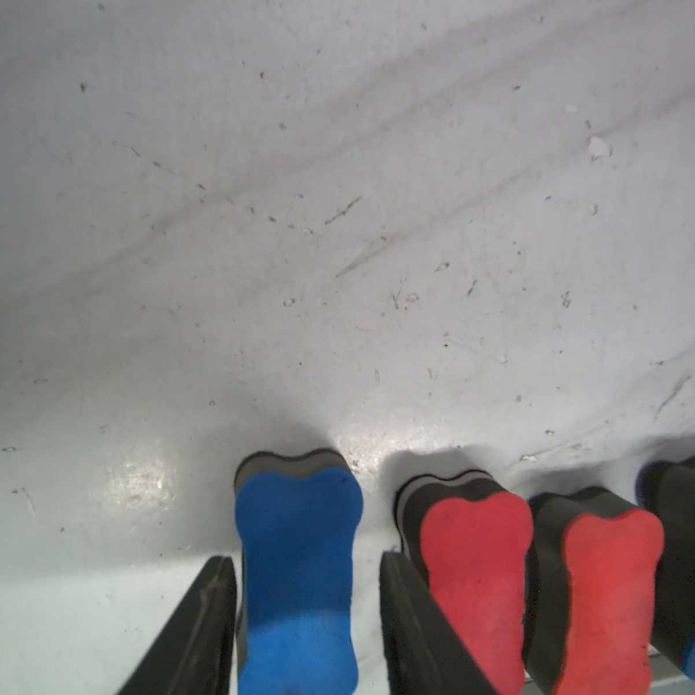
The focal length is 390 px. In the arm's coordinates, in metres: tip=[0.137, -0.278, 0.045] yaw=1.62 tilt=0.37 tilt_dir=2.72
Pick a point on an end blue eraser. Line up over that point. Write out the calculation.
End blue eraser: at (296, 570)
Going straight down, the gripper lands at: (293, 557)
Offset right in the image ≈ 0.001 m
Offset up in the image ≈ -0.003 m
Image right, in the arm's axes = (cos(yaw), sin(yaw)) = (cos(1.62), sin(1.62)) = (-0.049, 0.999)
Image up, in the arm's axes = (-sin(yaw), cos(yaw)) = (-0.999, -0.049)
Move = offset right × image right + offset up × image up = 0.001 × (-0.049, 0.999) + (-0.003) × (-0.999, -0.049) = (0.003, 0.001) m
Target = tip + move = (0.137, -0.278) + (0.003, 0.001) = (0.140, -0.277) m
Length of the move = √(0.003² + 0.001²) = 0.003 m
Lined up before moving (within 0.02 m)? 0.003 < 0.02, so yes
